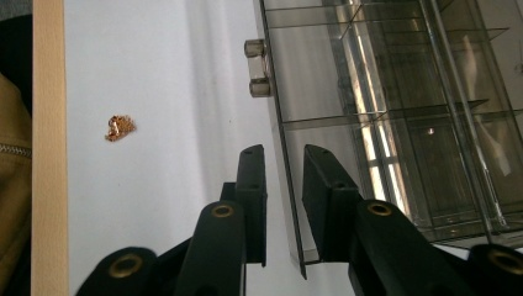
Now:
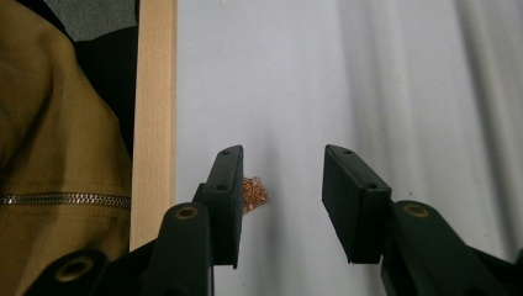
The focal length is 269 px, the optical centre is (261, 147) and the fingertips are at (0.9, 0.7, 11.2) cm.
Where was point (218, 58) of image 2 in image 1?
[98, 36]
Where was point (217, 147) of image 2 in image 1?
[98, 97]
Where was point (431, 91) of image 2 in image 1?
[245, 59]
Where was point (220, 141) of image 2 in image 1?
[100, 92]
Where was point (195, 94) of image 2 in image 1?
[80, 61]
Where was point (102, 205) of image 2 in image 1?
[7, 152]
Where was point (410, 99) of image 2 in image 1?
[231, 64]
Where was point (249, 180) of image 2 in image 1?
[122, 117]
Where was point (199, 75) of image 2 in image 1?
[83, 48]
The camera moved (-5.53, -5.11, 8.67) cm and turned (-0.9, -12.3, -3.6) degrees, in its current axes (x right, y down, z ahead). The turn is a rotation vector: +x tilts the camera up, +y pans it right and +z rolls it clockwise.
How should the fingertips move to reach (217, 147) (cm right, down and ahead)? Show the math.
In image 1: (98, 97)
Lens distortion: small
Without the rotation = (98, 97) rotated by (0.9, 12.3, 3.6) degrees = (172, 90)
Shift in y = 90 - 147 = -57 px
Pixels from centre = 90 - 147 = -57 px
Depth = (focal length * move down - pixels from centre * move ahead) / shift = (269 * (-5.11) - (-57) * 8.67) / (-57) = (-1374.59 - (-494.19)) / (-57) = -880.4 / (-57) = 15.4 cm
Right of the camera = (x - centre x) * depth / focal length = (217 - 261) * 15.4 / 269 = -2.5 cm
Down from the camera = (y - centre y) * depth / focal length = (147 - 147) * 15.4 / 269 = 0.0 cm
Offset = (right, down, depth) - fingertips = (-2.5, 0.0, 15.4) - (0.9, 0.7, 11.2) = (-3.4, -0.7, 4.2) cm
Between the fingers? no
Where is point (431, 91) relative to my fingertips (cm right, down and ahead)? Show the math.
In image 1: (245, 59)
Lens distortion: small
Without the rotation = (245, 59) rotated by (0.9, 12.3, 3.6) degrees = (309, 54)
Shift in x = 309 - 431 = -122 px
Pixels from centre = 309 - 261 = 48 px
Depth = (focal length * move right - pixels from centre * move ahead) / shift = (269 * (-5.53) - 48 * 8.67) / (-122) = (-1487.57 - 416.16) / (-122) = -1903.73 / (-122) = 15.6 cm
Right of the camera = (x - centre x) * depth / focal length = (431 - 261) * 15.6 / 269 = 9.9 cm
Down from the camera = (y - centre y) * depth / focal length = (91 - 147) * 15.6 / 269 = -3.2 cm
Offset = (right, down, depth) - fingertips = (9.9, -3.2, 15.6) - (0.9, 0.7, 11.2) = (9.0, -3.9, 4.4) cm
Between the fingers? no
